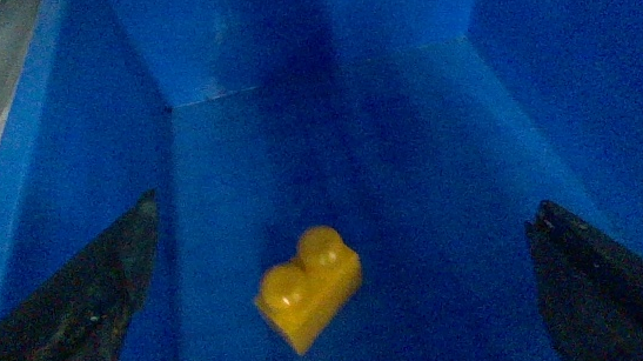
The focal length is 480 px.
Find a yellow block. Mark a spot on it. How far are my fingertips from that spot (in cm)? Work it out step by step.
Where the fingertips would meet: at (338, 226), depth ≈ 10.0 cm
Yellow block: at (308, 287), depth ≈ 27.4 cm
Forward = object depth - fingertip depth = 27.4 - 10.0 = 17.4 cm
Right of the fingertips ≈ -0.2 cm
Down from the fingertips ≈ 7.5 cm
Total distance = sqrt(forward^2 + right^2 + down^2) = sqrt(17.4^2 + (-0.2)^2 + 7.5^2) = 18.9 cm
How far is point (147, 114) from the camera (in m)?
0.40
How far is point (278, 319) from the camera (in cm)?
26.8
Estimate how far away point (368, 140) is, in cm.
40.3
